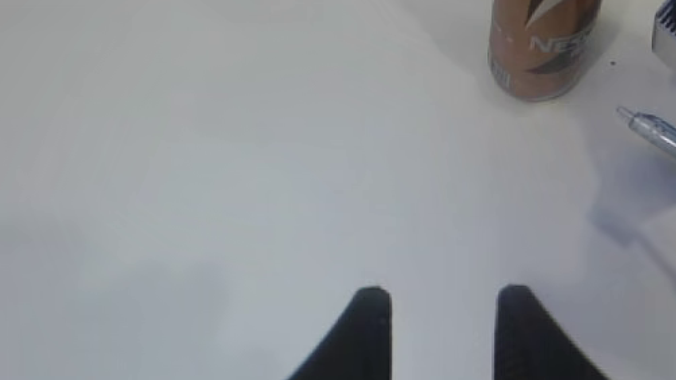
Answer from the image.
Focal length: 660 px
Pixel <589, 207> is 0.00 metres above the work surface.
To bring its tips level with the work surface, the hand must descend 0.23 metres.
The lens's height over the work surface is 0.36 metres.
